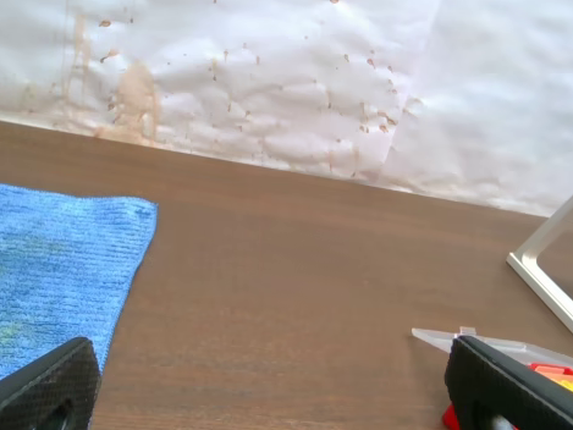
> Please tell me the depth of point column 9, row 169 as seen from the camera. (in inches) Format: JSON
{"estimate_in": 17.6}
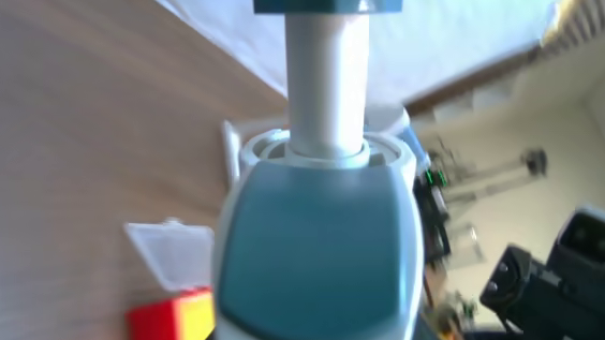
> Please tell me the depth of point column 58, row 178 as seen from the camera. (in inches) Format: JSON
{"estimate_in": 12.0}
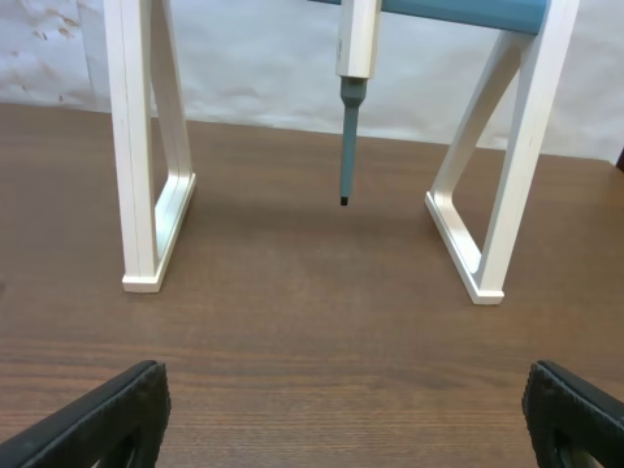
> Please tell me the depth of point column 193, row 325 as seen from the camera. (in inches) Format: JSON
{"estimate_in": 12.5}
